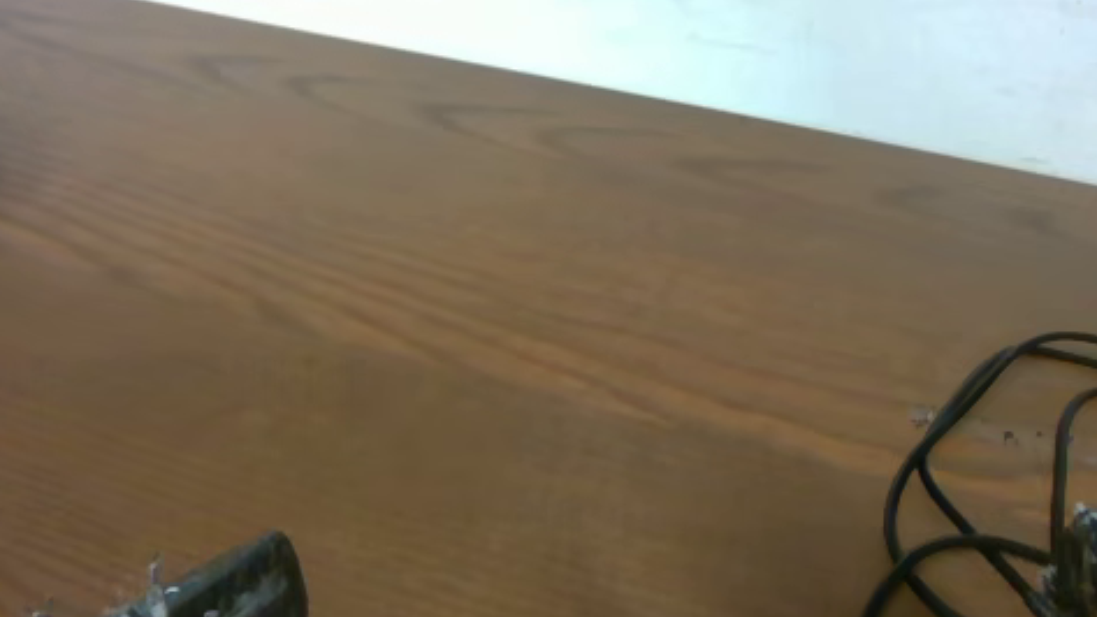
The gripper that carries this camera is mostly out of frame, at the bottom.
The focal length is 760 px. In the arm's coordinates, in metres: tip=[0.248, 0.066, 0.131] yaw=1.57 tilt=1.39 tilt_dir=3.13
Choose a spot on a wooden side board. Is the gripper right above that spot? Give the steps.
Wooden side board: at (513, 330)
Where the gripper would land: below the picture
Error right in the picture: about -0.059 m
Error up in the picture: about 0.228 m
Picture right, in the arm's axes = (cos(yaw), sin(yaw)) = (cos(1.57), sin(1.57)) = (0.001, 1.000)
Picture up, in the arm's axes = (-sin(yaw), cos(yaw)) = (-1.000, 0.001)
Move = error right * picture right + error up * picture up = -0.059 * (0.001, 1.000) + 0.228 * (-1.000, 0.001) = (-0.228, -0.059) m
Target = tip + move = (0.248, 0.066) + (-0.228, -0.059) = (0.020, 0.007) m
Length of the move = sqrt((-0.228)^2 + (-0.059)^2) = 0.236 m
Lined up (within 0.02 m)? 0.236 >= 0.02, so no
